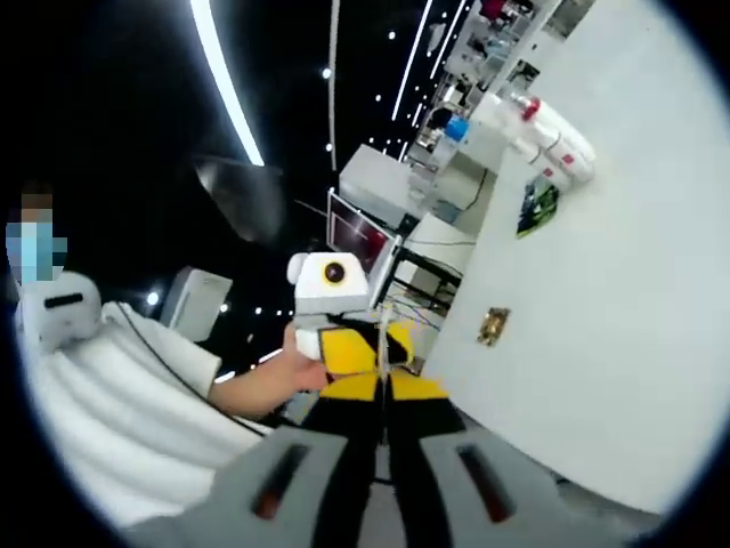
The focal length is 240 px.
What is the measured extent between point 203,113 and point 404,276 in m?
2.38

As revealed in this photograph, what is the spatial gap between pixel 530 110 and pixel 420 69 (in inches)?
233.23

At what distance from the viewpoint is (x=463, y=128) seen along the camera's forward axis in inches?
100.41

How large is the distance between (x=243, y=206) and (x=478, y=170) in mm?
3674

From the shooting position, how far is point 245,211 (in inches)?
29.49

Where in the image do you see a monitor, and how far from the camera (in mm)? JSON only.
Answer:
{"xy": [359, 234], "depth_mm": 739}

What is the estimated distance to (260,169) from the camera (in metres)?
0.52

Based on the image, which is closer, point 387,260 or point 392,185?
point 387,260

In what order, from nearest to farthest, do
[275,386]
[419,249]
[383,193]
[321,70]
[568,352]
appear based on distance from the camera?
[568,352] < [275,386] < [419,249] < [321,70] < [383,193]

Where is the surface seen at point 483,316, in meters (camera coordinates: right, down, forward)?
(0.178, 0.086, 0.380)

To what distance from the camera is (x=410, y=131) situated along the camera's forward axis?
5.14 meters

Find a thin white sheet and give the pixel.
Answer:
(386, 329)

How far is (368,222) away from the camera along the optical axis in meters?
0.66

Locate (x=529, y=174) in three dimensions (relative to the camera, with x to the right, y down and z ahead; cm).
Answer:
(33.4, -20.8, 42.8)

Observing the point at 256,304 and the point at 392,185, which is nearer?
the point at 256,304

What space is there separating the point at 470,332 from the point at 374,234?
15.87 inches

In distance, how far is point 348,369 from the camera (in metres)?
0.13

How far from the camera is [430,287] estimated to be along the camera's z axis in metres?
2.32

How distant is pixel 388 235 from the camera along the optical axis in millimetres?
652
